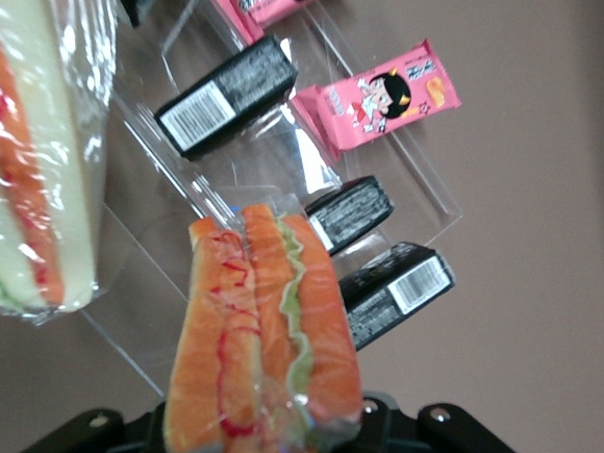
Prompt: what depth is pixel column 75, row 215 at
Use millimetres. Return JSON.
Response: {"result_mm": 142}

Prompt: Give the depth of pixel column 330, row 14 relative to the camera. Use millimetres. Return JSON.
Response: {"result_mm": 346}

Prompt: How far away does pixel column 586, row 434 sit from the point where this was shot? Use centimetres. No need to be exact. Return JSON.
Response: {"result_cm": 42}

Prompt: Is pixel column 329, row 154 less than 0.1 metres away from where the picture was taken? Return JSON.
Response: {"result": false}

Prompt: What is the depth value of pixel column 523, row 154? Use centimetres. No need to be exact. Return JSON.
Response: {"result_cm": 39}

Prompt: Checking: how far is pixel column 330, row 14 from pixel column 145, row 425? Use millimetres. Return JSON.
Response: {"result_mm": 345}

